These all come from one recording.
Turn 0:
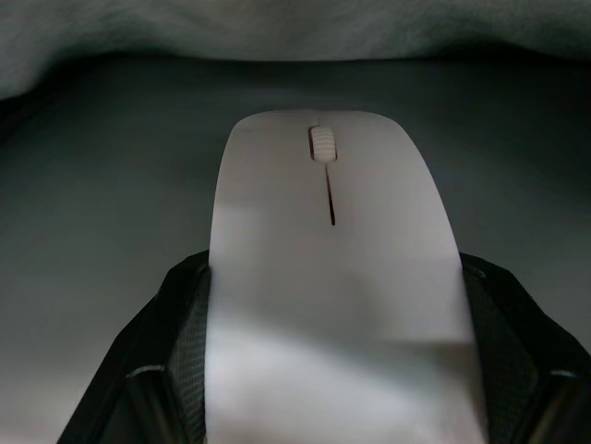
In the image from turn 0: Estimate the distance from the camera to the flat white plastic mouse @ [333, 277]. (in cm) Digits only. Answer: 7.8
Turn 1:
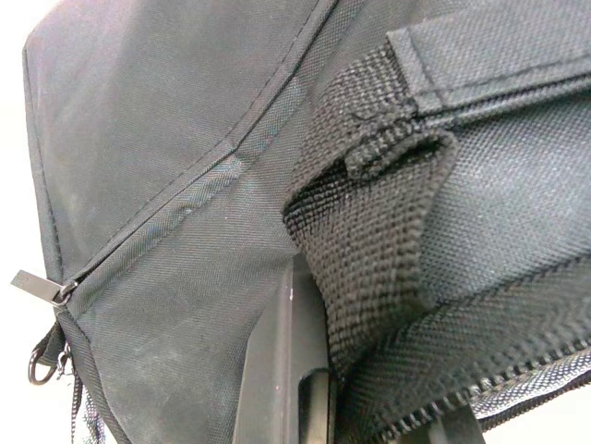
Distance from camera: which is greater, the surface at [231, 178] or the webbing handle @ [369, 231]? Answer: surface at [231, 178]
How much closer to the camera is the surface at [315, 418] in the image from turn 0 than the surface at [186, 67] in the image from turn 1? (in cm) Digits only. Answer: 6.1
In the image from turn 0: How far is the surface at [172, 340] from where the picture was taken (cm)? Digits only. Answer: 6.3
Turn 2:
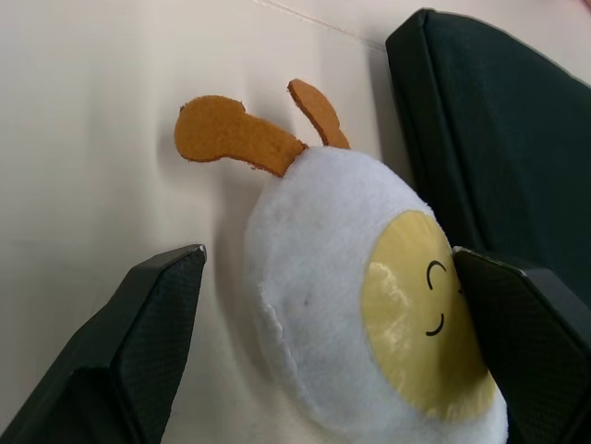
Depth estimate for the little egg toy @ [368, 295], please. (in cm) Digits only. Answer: 8.3
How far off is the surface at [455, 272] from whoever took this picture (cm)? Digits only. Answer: 9.3
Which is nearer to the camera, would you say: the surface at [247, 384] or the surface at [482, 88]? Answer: surface at [247, 384]
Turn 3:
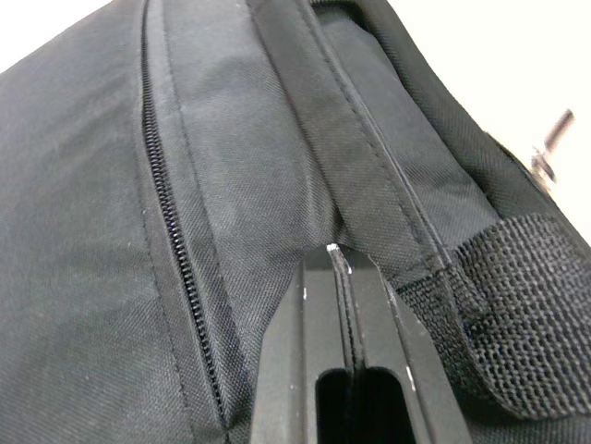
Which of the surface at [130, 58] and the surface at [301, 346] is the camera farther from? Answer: surface at [130, 58]
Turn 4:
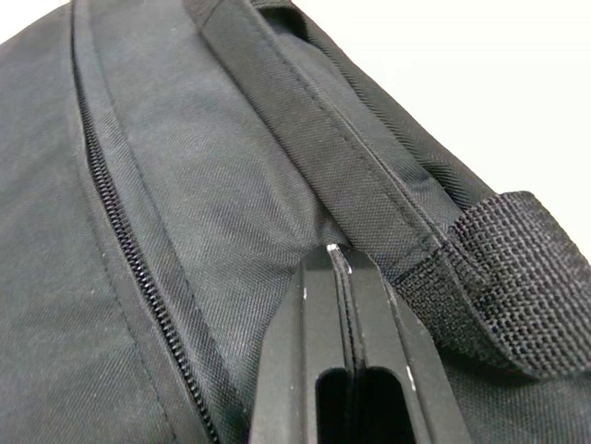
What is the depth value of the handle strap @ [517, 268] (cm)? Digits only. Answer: 7.6
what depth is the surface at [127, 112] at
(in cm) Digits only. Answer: 13.3
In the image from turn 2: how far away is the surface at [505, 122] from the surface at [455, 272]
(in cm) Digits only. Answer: 10.8
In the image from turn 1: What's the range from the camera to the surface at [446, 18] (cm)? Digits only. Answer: 6.1
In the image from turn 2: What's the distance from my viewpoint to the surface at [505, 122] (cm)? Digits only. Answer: 16.6
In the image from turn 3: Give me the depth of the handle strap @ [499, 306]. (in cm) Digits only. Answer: 8.1
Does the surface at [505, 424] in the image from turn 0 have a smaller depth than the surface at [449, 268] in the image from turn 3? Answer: yes
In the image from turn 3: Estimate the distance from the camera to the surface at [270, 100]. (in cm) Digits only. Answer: 12.7
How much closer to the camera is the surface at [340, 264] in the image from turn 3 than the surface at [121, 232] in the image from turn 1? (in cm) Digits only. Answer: 5.1
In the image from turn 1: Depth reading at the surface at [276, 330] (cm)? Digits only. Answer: 6.5
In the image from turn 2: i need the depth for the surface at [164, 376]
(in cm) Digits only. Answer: 7.2
